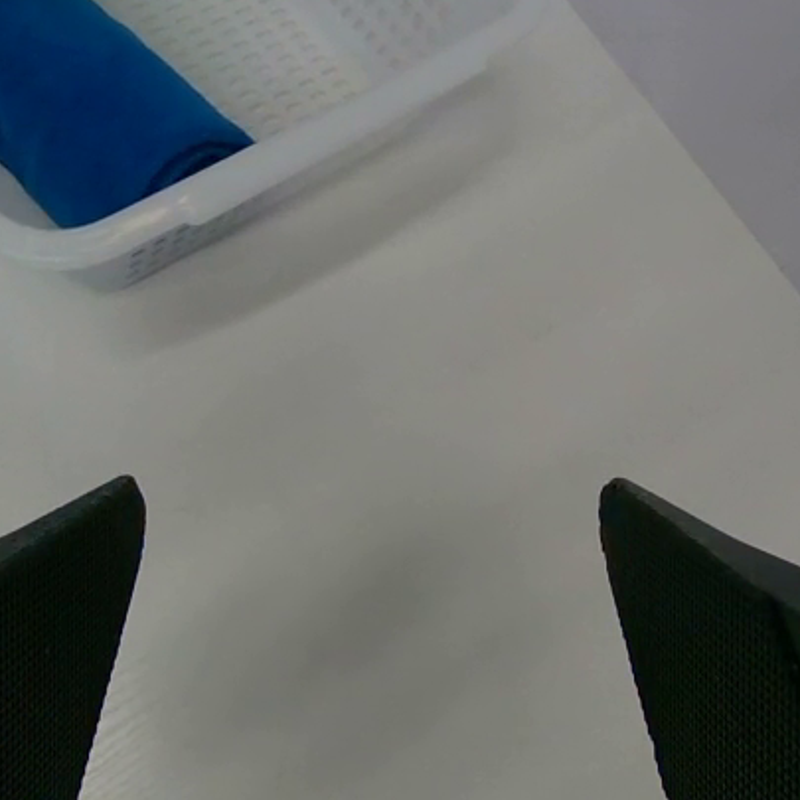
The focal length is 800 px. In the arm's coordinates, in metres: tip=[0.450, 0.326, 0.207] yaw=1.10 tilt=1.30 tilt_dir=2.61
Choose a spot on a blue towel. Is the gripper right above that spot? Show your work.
Blue towel: at (46, 91)
Going straight down, the gripper lands at: (271, 617)
Gap right in the image ≈ -0.106 m
Gap up in the image ≈ 0.194 m
Image right, in the arm's axes = (cos(yaw), sin(yaw)) = (cos(1.10), sin(1.10)) = (0.454, 0.891)
Image up, in the arm's axes = (-sin(yaw), cos(yaw)) = (-0.891, 0.454)
Move = gap right × image right + gap up × image up = -0.106 × (0.454, 0.891) + 0.194 × (-0.891, 0.454) = (-0.221, -0.006) m
Goal = tip + move = (0.450, 0.326) + (-0.221, -0.006) = (0.229, 0.320) m
Length of the move = √((-0.221)² + (-0.006)²) = 0.221 m
Lined up (within 0.02 m)? 0.221 ≥ 0.02, so no
